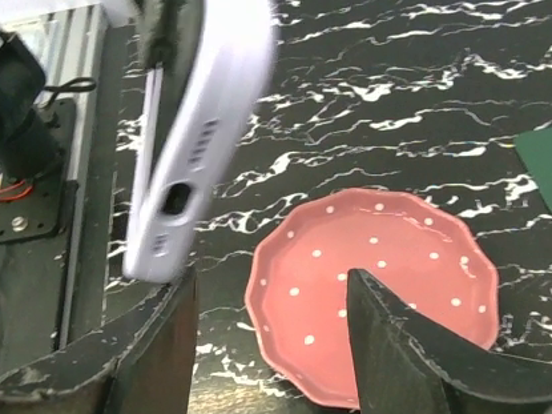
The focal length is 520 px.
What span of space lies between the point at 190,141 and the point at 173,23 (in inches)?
3.18

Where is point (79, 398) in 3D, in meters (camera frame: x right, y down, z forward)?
(-0.024, 0.023, 0.062)

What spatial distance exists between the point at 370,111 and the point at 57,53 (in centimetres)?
42.8

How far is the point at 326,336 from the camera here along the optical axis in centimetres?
40.4

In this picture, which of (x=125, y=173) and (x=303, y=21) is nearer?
(x=125, y=173)

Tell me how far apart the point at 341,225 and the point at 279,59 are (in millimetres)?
262

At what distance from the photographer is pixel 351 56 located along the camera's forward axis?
61.7 centimetres

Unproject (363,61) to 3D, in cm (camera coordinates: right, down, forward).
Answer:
(10.2, -16.9, 60.7)

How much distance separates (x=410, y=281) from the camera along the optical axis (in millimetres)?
423

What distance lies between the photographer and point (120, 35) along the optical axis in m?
0.71

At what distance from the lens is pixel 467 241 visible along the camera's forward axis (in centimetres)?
42.5

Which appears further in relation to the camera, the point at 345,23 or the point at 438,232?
the point at 345,23

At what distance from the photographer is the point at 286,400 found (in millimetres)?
388

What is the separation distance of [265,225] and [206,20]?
408 mm

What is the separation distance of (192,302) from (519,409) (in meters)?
0.10

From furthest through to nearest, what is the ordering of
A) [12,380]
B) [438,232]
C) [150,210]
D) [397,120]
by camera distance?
1. [397,120]
2. [438,232]
3. [150,210]
4. [12,380]

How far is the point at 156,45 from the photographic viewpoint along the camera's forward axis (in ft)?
0.52

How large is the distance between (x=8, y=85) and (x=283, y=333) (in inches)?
12.64

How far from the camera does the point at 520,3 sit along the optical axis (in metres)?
0.64

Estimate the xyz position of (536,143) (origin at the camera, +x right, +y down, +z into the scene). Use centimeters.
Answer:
(25.3, -6.2, 50.3)

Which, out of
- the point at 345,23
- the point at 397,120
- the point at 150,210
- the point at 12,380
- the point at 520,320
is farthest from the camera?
the point at 345,23

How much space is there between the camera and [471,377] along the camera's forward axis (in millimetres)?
72

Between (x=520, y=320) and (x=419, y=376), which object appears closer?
(x=419, y=376)
